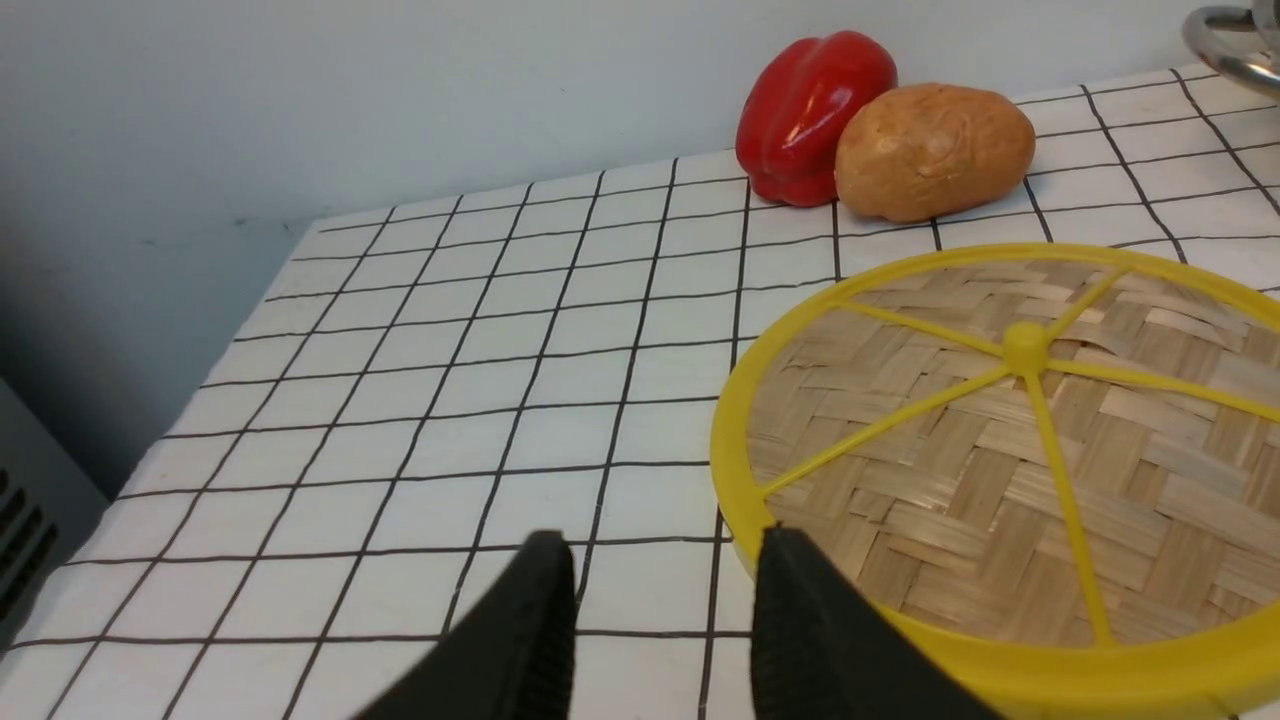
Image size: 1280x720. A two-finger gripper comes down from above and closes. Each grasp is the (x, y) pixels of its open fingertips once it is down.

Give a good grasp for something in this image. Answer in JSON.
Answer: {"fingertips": [[968, 350], [1084, 362]]}

